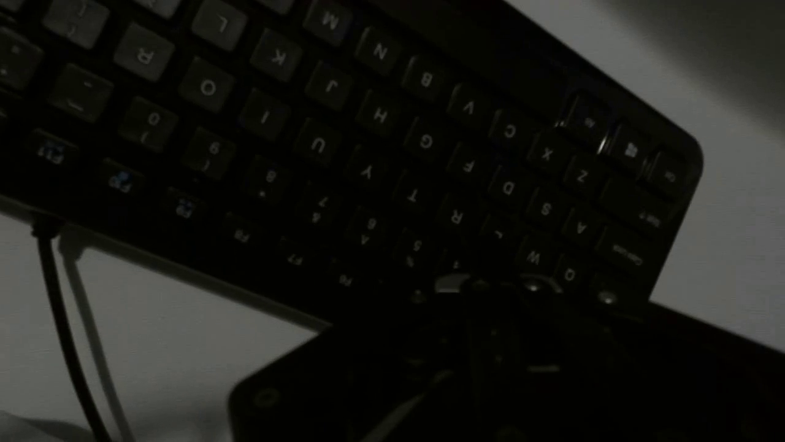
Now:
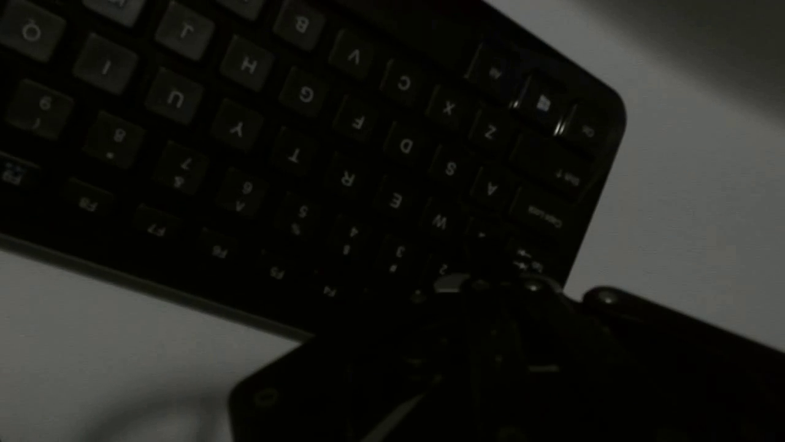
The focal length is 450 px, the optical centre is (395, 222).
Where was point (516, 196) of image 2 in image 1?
[602, 235]
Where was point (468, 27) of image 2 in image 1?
[567, 80]
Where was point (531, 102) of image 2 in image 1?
[620, 149]
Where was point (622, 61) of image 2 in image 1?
[699, 109]
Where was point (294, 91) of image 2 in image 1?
[415, 138]
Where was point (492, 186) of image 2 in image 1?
[581, 226]
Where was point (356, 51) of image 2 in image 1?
[470, 103]
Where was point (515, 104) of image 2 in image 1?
[606, 151]
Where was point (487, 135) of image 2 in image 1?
[579, 179]
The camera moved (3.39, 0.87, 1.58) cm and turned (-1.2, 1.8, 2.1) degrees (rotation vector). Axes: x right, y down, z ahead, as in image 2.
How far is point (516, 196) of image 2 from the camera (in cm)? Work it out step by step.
Same point in image 1: (602, 235)
Lens distortion: small
Without the rotation = (602, 235) rotated by (1.2, -1.8, -2.1) degrees = (585, 218)
Disparity in x = 585 - 516 = 69 px
Pixels from centre = 585 - 395 = 190 px
Depth = (focal length · move right - pixels from centre · move ahead) / disparity = (450 · 3.39 - 190 · 1.58) / 69 = (1525.5 - 300.2) / 69 = 1225.3 / 69 = 17.8 cm
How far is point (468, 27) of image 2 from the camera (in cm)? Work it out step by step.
Same point in image 1: (567, 80)
Lens distortion: small
Without the rotation = (567, 80) rotated by (1.2, -1.8, -2.1) degrees = (547, 65)
Disparity in x = 547 - 468 = 79 px
Pixels from centre = 547 - 395 = 152 px
Depth = (focal length · move right - pixels from centre · move ahead) / disparity = (450 · 3.39 - 152 · 1.58) / 79 = (1525.5 - 240.16) / 79 = 1285.34 / 79 = 16.3 cm
